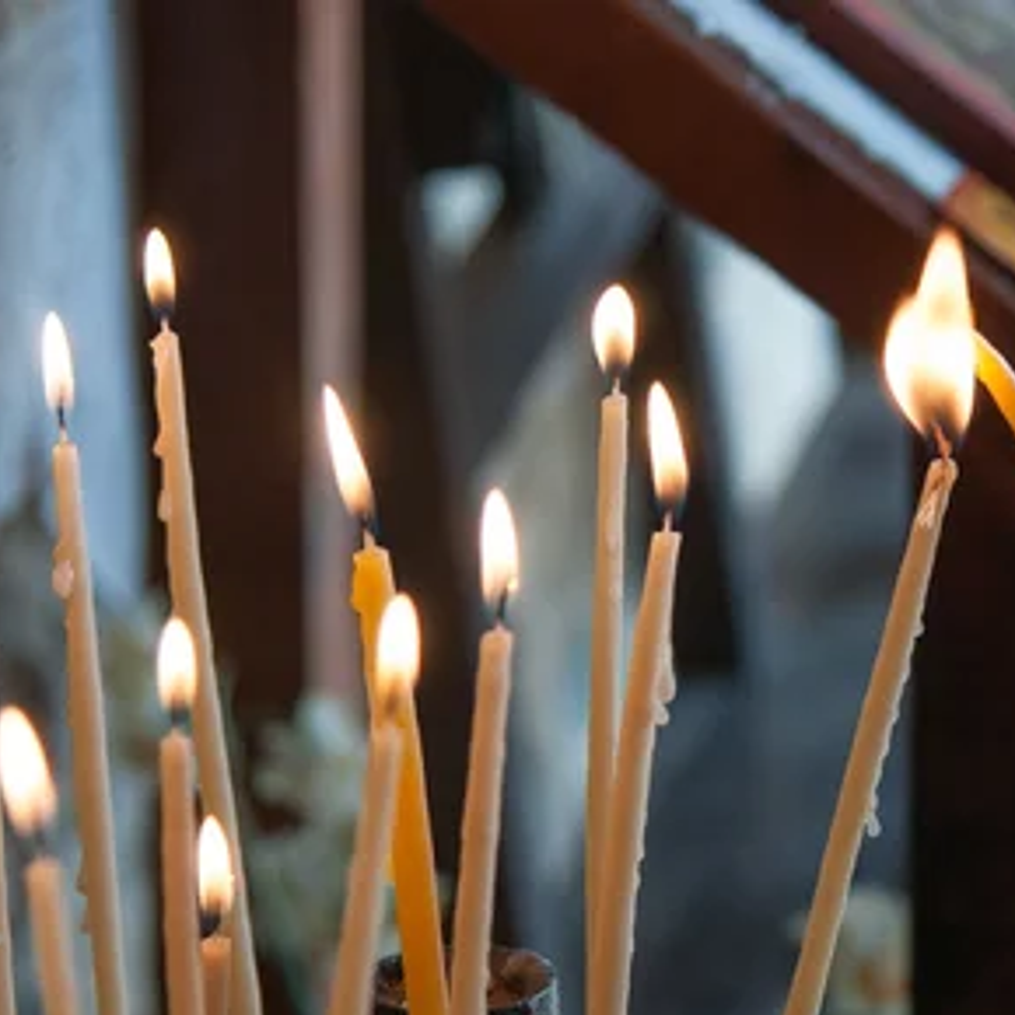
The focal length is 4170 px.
The object referred to as the candle flame at (x=936, y=348) is roughly 42 millimeters long.
A gripper closing on the candle flame at (x=936, y=348) needs an opening of about 19 millimeters.
The camera sees the candle flame at (x=936, y=348) at a depth of 847 millimeters.
Looking through the camera, the lit candle at (x=218, y=768) is about 924 millimeters away.
